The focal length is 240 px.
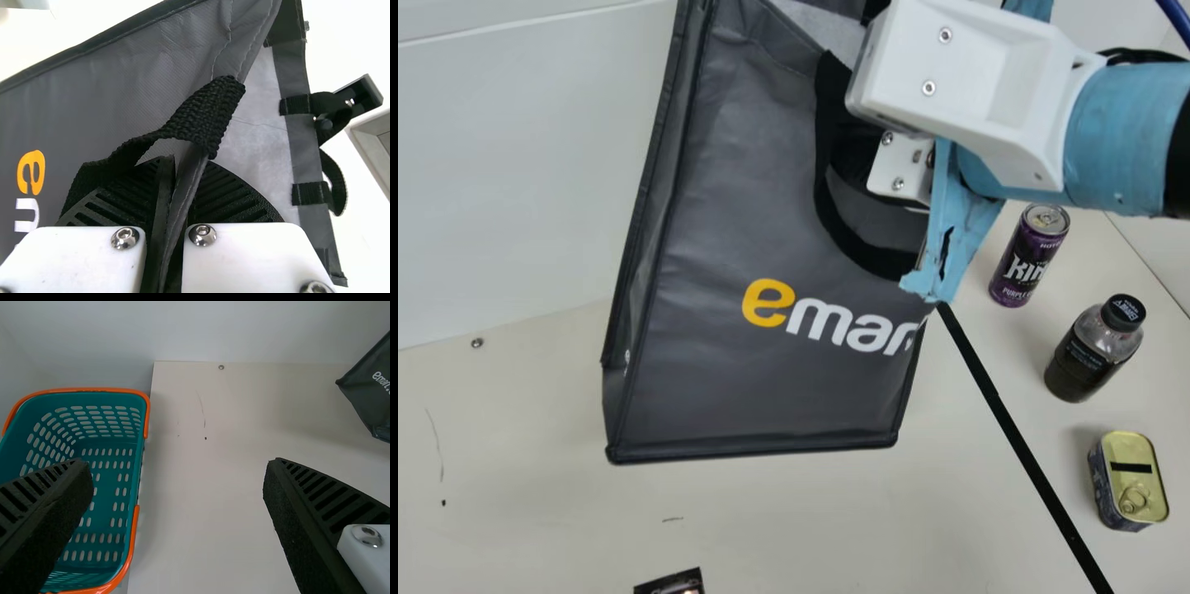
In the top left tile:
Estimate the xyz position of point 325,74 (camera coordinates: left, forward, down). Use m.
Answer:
(-0.228, 0.416, -0.125)

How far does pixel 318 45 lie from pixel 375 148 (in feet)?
0.691

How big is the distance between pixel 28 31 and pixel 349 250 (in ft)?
2.701

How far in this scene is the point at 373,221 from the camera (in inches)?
18.93

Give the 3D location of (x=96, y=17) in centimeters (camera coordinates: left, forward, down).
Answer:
(23.2, 55.4, -30.0)

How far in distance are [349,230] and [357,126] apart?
0.623 feet

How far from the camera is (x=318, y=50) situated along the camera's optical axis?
1.369 feet

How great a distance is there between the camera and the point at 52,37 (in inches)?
24.42

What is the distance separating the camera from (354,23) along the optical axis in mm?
385

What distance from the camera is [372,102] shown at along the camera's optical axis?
0.281m

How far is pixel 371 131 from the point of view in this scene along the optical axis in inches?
16.56

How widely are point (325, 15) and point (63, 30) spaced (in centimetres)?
63.5

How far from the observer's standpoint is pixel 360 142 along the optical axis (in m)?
0.438

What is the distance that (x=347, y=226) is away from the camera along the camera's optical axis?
0.362m

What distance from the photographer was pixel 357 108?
0.289 m

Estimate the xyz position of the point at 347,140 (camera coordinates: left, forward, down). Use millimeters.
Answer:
(-290, 451, -11)

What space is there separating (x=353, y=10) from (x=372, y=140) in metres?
0.221
